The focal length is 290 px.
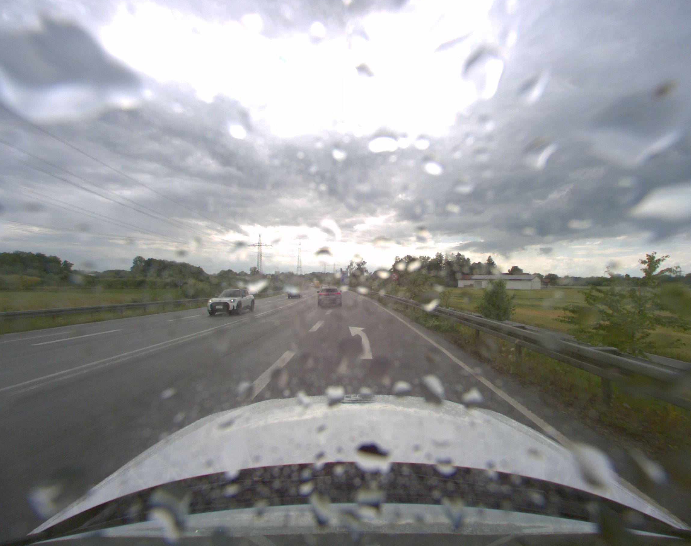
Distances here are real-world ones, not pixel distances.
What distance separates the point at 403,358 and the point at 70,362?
7056 mm

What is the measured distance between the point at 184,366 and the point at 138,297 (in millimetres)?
52742

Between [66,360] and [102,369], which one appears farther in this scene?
[66,360]

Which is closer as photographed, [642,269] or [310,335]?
[310,335]

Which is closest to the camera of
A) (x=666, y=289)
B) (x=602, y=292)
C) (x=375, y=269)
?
(x=666, y=289)

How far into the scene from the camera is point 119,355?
6648 millimetres

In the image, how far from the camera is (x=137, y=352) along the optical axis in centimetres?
699

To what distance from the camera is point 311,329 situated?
34.2 ft

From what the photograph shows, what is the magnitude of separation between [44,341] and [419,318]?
1289 centimetres

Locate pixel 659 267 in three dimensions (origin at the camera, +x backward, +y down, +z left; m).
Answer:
(-11.89, -0.22, -12.85)

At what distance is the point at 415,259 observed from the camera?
78.7ft

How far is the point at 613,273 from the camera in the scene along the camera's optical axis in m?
13.4

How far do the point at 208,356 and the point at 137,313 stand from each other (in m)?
15.4

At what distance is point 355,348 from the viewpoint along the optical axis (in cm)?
700

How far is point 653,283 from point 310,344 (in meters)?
15.2

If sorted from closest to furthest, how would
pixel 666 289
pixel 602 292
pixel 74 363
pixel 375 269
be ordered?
1. pixel 74 363
2. pixel 666 289
3. pixel 602 292
4. pixel 375 269

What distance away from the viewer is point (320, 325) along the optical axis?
11385mm

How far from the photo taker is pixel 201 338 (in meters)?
8.87

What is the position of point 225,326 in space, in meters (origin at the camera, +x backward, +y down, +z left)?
(-11.70, 2.12, 4.80)

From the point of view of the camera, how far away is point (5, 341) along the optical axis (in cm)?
900

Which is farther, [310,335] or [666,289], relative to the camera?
[666,289]

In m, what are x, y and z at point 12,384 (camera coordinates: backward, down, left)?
(-4.70, 1.77, 5.36)

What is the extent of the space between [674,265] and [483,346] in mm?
11203
